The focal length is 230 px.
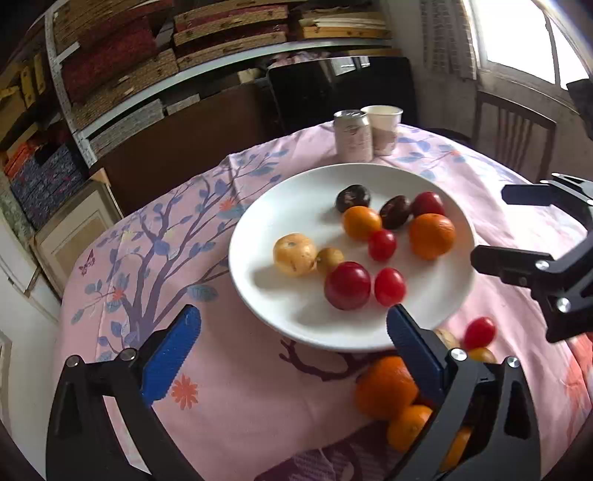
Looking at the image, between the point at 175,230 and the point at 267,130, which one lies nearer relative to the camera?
the point at 175,230

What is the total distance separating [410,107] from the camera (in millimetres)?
1136

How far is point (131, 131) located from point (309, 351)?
1143mm

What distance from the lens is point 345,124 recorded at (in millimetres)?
322

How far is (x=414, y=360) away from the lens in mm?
74

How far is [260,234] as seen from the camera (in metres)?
0.260

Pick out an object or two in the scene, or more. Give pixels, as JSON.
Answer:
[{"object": "blown-out window", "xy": [519, 33]}]

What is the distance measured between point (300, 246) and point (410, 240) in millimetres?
107

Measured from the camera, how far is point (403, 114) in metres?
1.152

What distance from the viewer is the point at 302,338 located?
0.478 ft

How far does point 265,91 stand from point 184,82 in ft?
1.393

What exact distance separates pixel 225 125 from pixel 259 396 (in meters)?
1.052

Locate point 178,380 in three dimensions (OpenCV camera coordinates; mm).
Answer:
(-108, 129, 166)

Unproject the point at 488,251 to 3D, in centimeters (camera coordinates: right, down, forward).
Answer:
(11.0, 0.4, 9.3)

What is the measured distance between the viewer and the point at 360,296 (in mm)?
167

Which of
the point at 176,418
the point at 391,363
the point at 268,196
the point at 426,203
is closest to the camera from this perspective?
the point at 391,363

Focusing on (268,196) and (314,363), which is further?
(268,196)

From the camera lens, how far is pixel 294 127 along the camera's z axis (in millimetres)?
986
